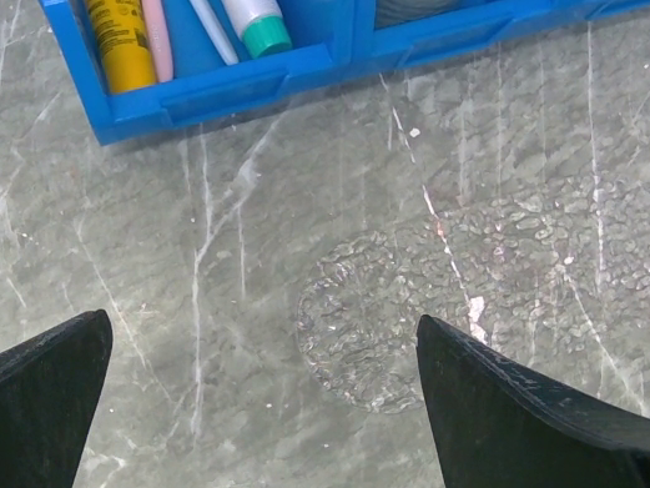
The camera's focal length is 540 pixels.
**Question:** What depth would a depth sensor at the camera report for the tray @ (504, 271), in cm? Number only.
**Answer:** 38.3

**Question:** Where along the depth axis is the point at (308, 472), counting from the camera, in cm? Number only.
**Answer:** 33.1

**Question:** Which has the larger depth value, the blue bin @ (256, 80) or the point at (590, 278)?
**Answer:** point at (590, 278)

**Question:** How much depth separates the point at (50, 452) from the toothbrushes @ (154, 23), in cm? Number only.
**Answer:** 23.0

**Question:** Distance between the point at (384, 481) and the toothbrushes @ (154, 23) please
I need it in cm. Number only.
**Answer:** 32.6

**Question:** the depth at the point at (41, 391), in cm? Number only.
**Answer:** 10.4

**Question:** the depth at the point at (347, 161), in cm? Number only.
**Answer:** 36.9

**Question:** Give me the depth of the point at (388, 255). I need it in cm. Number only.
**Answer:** 36.5

